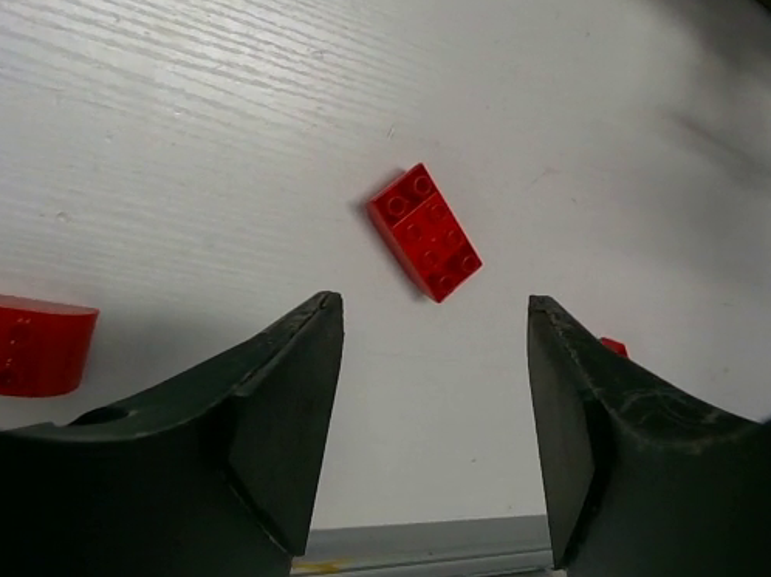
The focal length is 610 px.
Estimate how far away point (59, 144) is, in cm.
22.8
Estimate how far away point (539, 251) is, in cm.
35.4
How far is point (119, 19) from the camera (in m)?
0.232
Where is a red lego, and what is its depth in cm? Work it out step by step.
Location: (412, 217)
Opposite edges: (392, 184), (456, 286)
Size in pixels = √((456 − 392)² + (286 − 184)²) = 120 px
Actual size ≈ 6.0 cm
Distance = focal length × actual size ÷ size in pixels = 610 × 6.0 ÷ 120 = 30.5 cm
